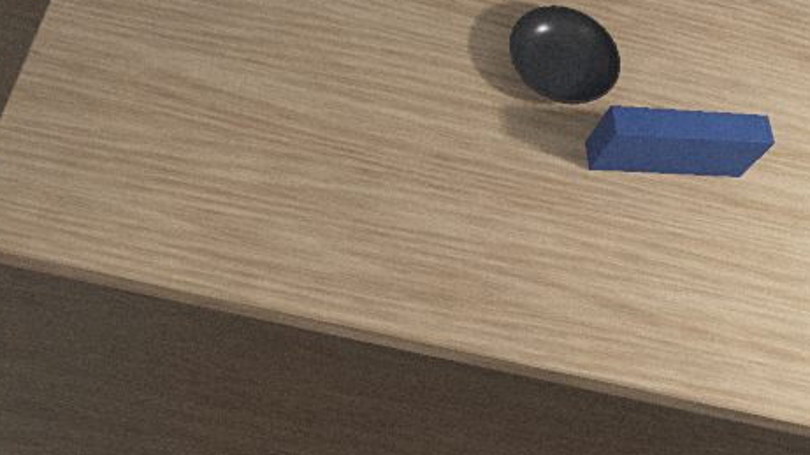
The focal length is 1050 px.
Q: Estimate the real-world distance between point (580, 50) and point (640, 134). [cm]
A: ~14 centimetres
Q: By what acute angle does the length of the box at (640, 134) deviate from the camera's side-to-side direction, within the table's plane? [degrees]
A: ~3°
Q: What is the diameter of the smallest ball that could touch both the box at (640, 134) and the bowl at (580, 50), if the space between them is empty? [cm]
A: ~3 centimetres
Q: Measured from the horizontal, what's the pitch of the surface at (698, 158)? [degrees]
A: ~90°
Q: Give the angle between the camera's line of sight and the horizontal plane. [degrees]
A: ~63°
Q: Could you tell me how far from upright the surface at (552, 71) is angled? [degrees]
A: ~90°
